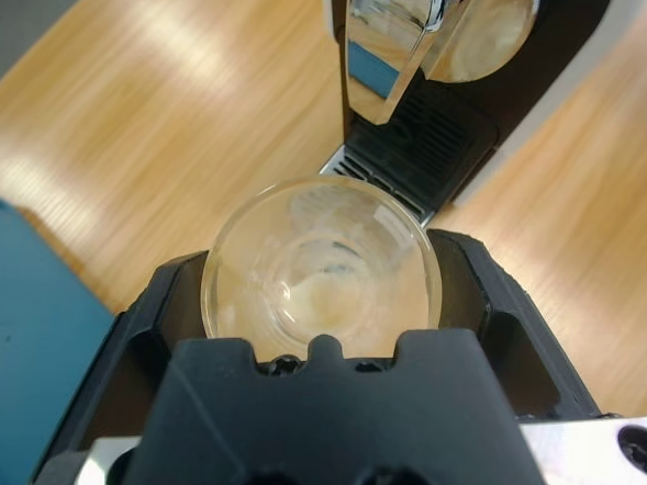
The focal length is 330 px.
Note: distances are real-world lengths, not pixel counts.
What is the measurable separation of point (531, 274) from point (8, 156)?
452mm

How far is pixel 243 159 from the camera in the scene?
276mm

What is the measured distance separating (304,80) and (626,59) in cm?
26.5

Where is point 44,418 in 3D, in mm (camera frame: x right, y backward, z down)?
(-214, -238, 135)

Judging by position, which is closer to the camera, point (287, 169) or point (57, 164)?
point (287, 169)

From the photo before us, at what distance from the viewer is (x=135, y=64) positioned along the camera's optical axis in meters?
0.31

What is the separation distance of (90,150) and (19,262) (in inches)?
4.38

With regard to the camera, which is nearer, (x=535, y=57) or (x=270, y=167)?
(x=535, y=57)

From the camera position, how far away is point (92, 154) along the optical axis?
0.29m

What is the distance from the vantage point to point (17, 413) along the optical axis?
0.789ft

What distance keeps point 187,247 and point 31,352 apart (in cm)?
14.9

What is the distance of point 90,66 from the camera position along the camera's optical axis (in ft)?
1.02

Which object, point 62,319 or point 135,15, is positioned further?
point 135,15

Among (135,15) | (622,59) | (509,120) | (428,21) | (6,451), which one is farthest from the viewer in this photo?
(135,15)

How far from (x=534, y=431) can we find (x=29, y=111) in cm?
42.8

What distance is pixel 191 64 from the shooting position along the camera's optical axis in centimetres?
30.2

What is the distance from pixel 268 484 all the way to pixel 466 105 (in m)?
0.14

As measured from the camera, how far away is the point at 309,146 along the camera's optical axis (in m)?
0.27

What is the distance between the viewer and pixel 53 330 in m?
0.25

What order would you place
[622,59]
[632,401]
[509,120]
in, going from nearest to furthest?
[509,120] < [632,401] < [622,59]

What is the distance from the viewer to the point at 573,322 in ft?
0.73

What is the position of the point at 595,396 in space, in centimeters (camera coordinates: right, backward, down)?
(18.5, -20.9, 10.5)

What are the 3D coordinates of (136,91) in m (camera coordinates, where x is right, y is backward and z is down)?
(-0.166, -0.301, -0.133)
